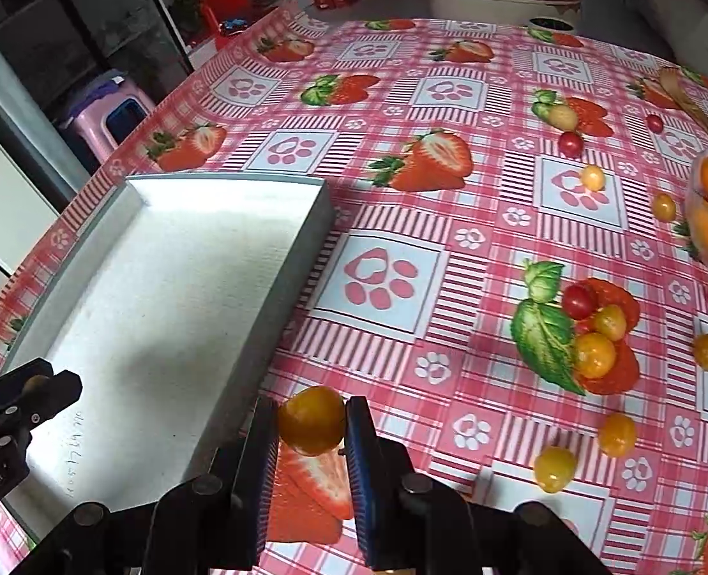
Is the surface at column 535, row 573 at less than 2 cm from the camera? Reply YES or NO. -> NO
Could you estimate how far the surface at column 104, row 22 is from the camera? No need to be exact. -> Approx. 121 cm
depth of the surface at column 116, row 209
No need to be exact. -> Approx. 31 cm
